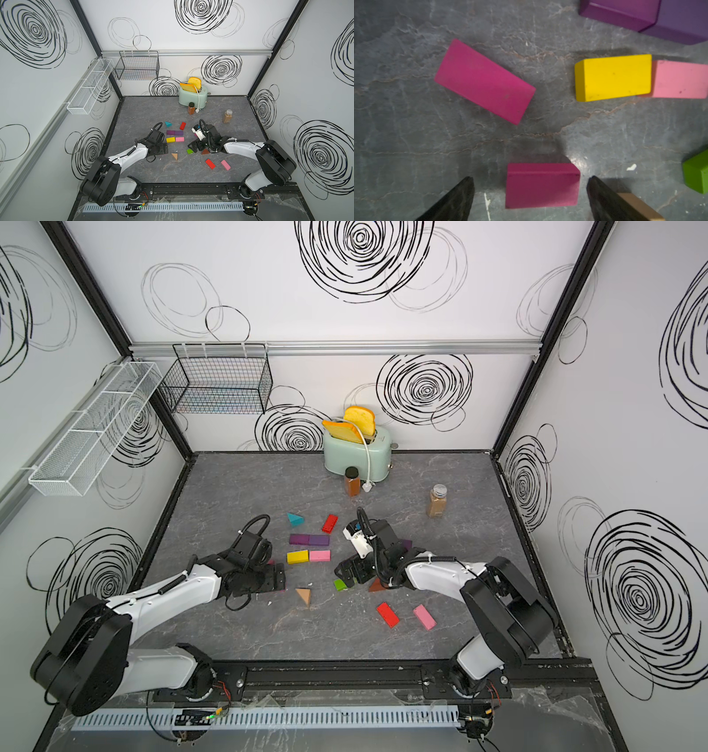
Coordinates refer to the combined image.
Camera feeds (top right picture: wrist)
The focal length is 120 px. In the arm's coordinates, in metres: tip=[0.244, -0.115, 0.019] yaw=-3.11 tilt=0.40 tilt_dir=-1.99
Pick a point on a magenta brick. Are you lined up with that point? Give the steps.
Magenta brick: pixel (542, 186)
Spot straight below the gripper: (529, 181)
Error right in the image ≈ 0.010 m
Error up in the image ≈ -0.004 m
Image right, in the arm's axes = (cos(yaw), sin(yaw)) = (cos(-3.11), sin(-3.11)) = (-1.000, -0.032)
Image up, in the arm's axes = (-sin(yaw), cos(yaw)) = (0.032, -1.000)
Move = error right × image right + error up × image up = 0.010 × (-1.000, -0.032) + (-0.004) × (0.032, -1.000) = (-0.010, 0.004) m
New position = tip + move = (0.244, -0.115) + (-0.010, 0.004) = (0.234, -0.111) m
Length of the move = √((-0.010)² + 0.004²) = 0.011 m
Lined up (within 0.02 m)? 0.011 < 0.02, so yes
